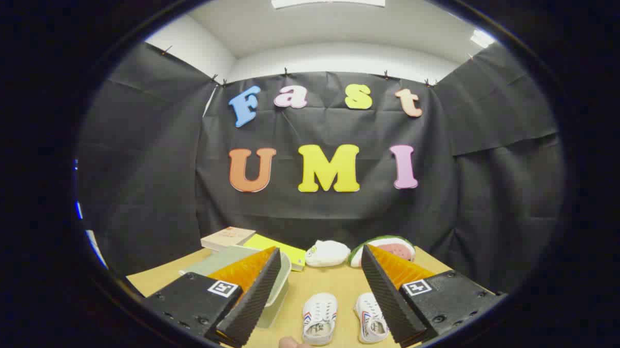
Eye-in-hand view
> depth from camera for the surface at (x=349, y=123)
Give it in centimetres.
86.1
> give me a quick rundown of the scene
Wide fisheye view of a table with a pair of small white shoes, a pale bin, some book-like flat items and a couple of soft-looking objects at the back. Black cloth hangs behind it with colourful letters spelling "Fast UMI". Two gripper jaws with square markers come in from the bottom.
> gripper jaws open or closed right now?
The jaws are open, with a clear gap between them.
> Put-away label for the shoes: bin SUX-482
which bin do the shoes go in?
They go in bin SUX-482.
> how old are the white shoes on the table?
Can't tell their age from a photo.
